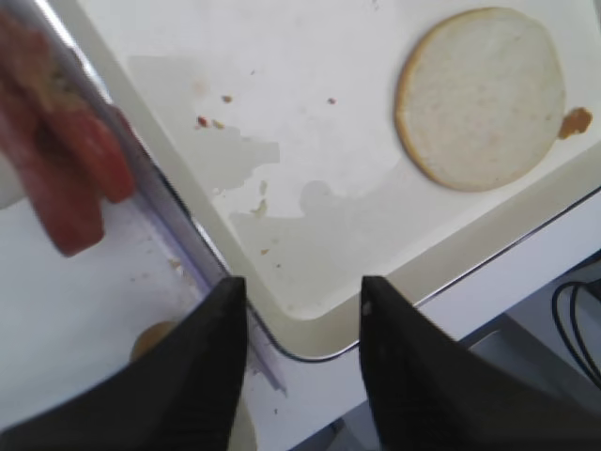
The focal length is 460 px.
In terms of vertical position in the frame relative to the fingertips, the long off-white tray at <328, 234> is further up.
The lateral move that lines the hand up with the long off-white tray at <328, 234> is 1.4 cm right.
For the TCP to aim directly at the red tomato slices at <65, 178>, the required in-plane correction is 8.1 cm left and 2.0 cm up.
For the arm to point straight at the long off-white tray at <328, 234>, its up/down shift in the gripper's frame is 3.4 cm down.
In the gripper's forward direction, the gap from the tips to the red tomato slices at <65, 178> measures 4.8 cm.
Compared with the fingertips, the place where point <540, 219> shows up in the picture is higher.
